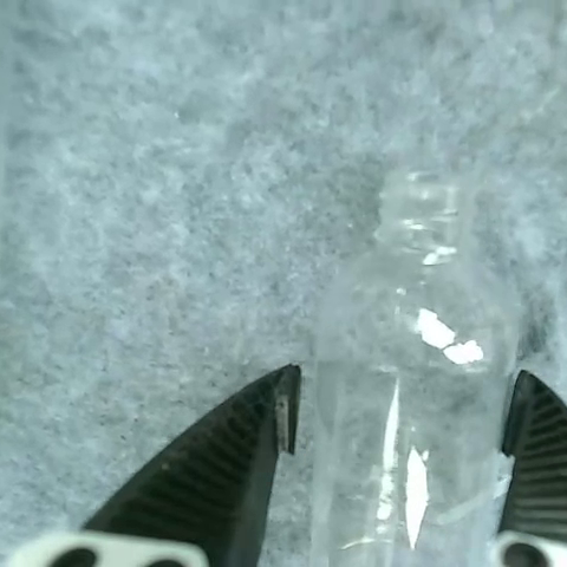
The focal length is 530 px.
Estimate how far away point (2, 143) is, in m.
0.12
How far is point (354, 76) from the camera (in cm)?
11.0
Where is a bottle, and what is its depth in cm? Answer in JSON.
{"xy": [417, 341], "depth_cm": 12.4}
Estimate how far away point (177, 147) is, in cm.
11.6
